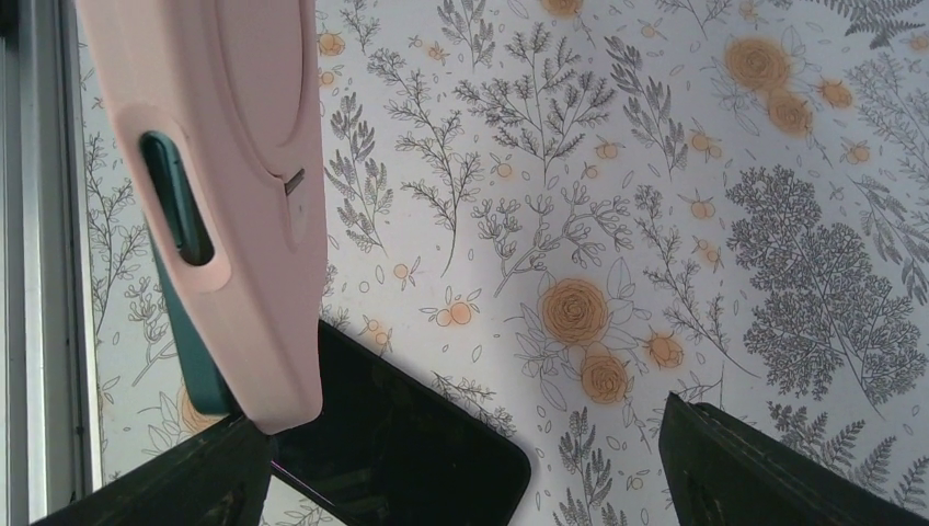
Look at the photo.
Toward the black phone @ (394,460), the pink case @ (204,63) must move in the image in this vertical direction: down.
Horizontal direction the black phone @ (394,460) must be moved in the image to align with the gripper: right.
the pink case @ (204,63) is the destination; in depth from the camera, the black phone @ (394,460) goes closer
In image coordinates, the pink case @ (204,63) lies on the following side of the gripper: left.
